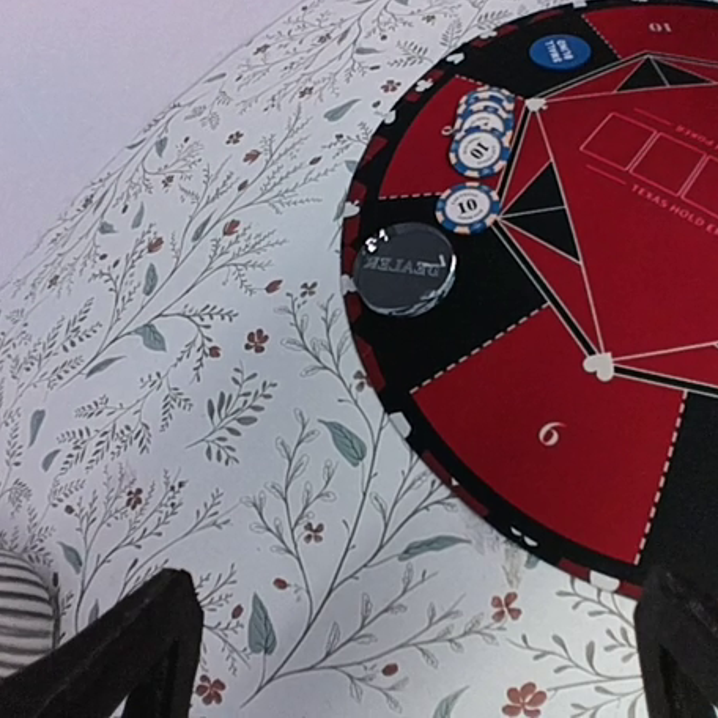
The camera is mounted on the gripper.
If you cut the photo in half but wanted to keep the blue disc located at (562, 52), which half would you keep, left or right?
A) left
B) right
B)

Would someone who claims the chip located at (468, 210) lies right of the image centre be mistaken?
A) yes
B) no
B)

If a crop mistakenly cut the chip located at (468, 210) out of the photo, which half was removed, right or left?
A) right
B) left
A)

Which side border of the image, right or left, has less space between it and the blue disc?
A) right
B) left
A)

